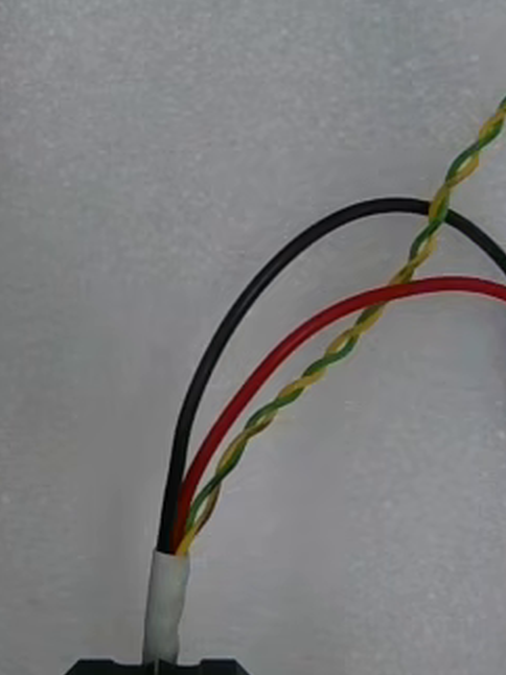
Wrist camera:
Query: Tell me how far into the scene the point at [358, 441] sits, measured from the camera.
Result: The depth is 13.0 centimeters.
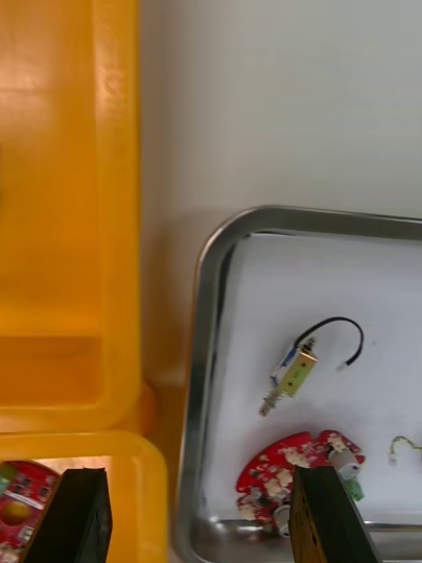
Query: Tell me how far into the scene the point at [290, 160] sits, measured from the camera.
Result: The depth is 23.4 centimeters.
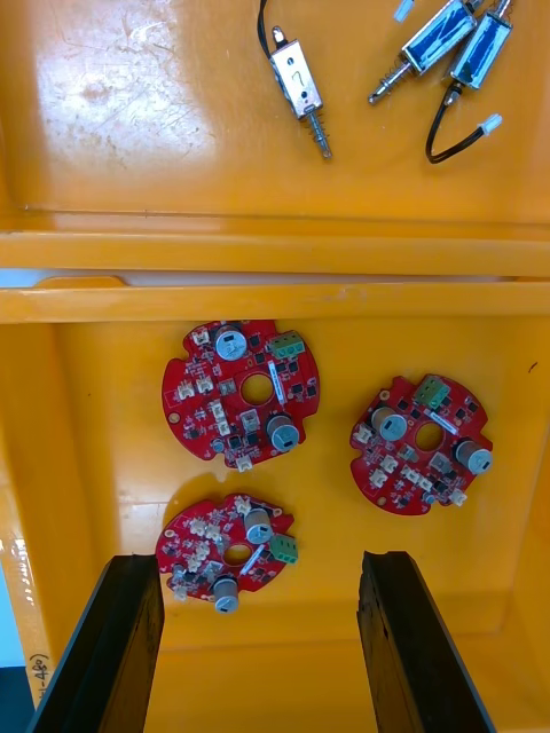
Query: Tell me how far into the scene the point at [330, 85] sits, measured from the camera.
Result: The depth is 21.9 centimeters.
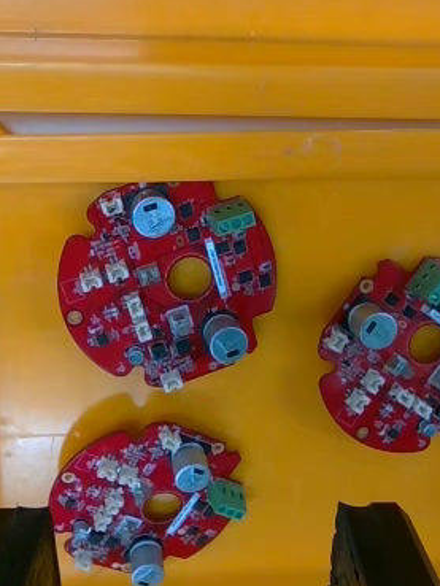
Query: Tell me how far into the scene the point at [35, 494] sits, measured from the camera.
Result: The depth is 31.0 centimeters.
